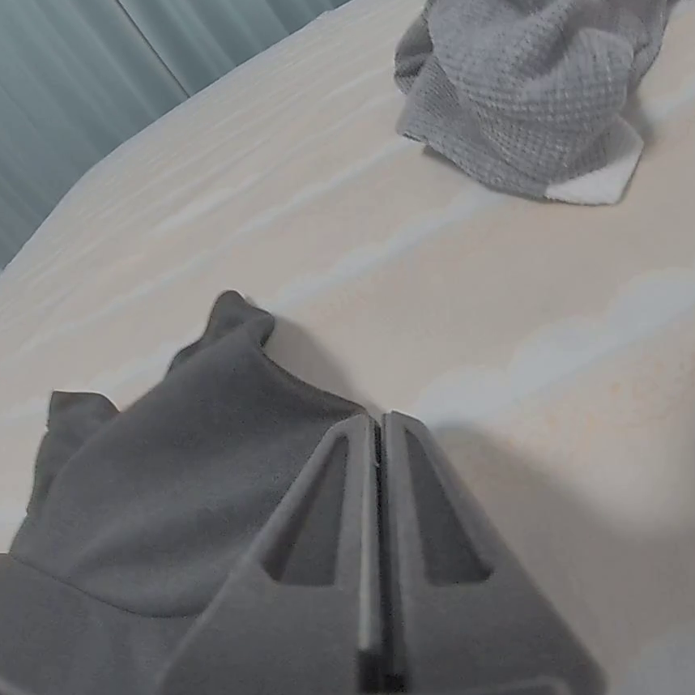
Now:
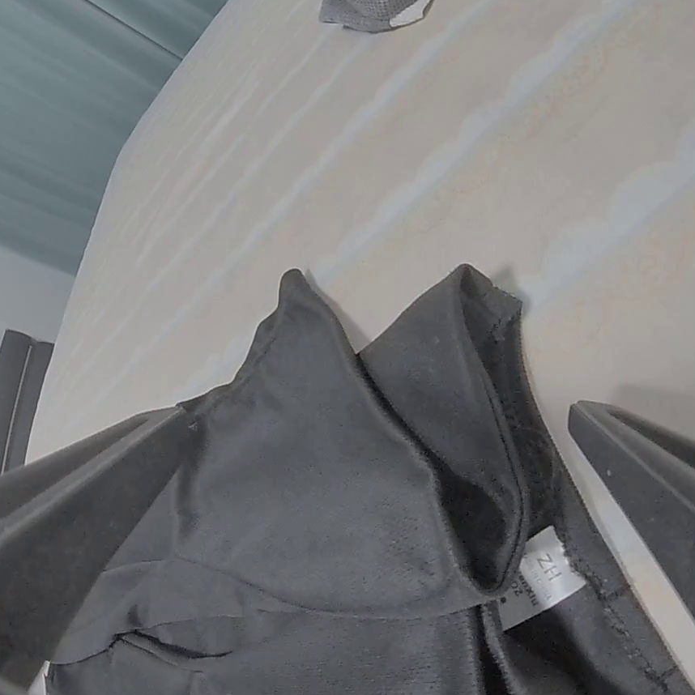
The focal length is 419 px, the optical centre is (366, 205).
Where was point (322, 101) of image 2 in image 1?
[363, 285]
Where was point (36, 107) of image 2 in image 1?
[26, 86]
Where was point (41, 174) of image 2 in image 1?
[7, 156]
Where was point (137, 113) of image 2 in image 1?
[124, 134]
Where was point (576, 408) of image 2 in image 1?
moved
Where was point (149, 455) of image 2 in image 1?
on the gripper
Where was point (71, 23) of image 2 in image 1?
[93, 16]
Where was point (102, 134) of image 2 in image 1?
[82, 142]
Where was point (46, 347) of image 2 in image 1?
out of view
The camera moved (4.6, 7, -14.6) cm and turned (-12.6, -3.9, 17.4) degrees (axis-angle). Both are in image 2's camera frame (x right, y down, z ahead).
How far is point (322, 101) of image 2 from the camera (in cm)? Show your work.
Match in image 1: (363, 285)
Lens distortion: small
With the camera's turn undone = (363, 285) rotated by (12.6, 3.9, -17.4) degrees = (401, 186)
Parallax in y = 186 - 101 = 85 px
Pixels from centre = 186 - 205 = -19 px
Depth = (focal length · move down - pixels from centre · move ahead) / parallax = (419 · 7 - (-19) · (-14.6)) / 85 = (2933 - 277.4) / 85 = 2655.6 / 85 = 31.2 cm
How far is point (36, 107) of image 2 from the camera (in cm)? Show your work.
Match in image 1: (26, 86)
Lens distortion: too large to triangulate
Depth by eye ≈ 148.1 cm
